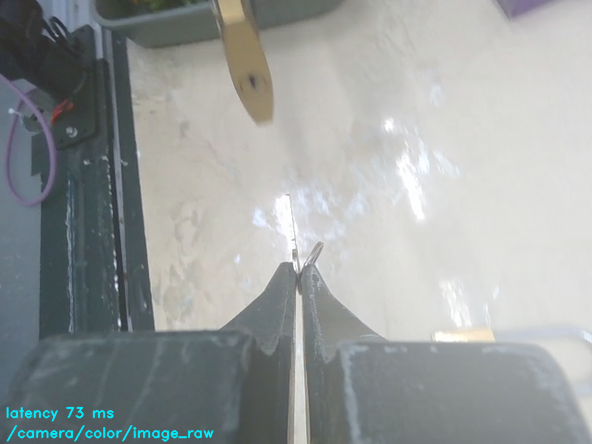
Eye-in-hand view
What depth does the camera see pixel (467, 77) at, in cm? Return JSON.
{"result_cm": 34.3}
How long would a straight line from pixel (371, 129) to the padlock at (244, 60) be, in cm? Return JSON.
{"result_cm": 22.9}
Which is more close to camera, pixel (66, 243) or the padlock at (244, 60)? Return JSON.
{"result": "padlock at (244, 60)"}
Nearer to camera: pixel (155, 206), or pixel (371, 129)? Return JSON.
{"result": "pixel (371, 129)"}
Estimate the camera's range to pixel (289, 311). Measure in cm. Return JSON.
{"result_cm": 9.4}
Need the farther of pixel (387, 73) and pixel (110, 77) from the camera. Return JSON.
{"result": "pixel (110, 77)"}
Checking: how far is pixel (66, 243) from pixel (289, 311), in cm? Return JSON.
{"result_cm": 45.1}
